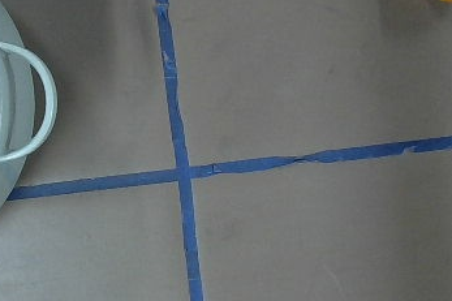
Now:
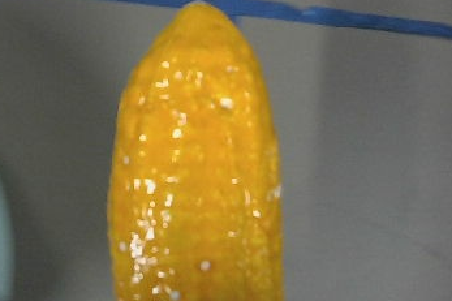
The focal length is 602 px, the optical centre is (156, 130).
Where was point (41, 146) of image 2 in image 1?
out of view
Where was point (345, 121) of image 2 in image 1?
out of view
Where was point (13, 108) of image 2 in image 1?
out of view
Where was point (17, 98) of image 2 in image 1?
out of view
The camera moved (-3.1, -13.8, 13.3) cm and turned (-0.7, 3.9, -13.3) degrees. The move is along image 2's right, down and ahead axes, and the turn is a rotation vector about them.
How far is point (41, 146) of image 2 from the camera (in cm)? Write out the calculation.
Match in image 1: out of view, so can't triangulate
Depth by eye: about 32.8 cm
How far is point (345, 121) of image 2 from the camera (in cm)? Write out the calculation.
Match in image 1: out of view, so can't triangulate
Depth by eye: about 33.3 cm
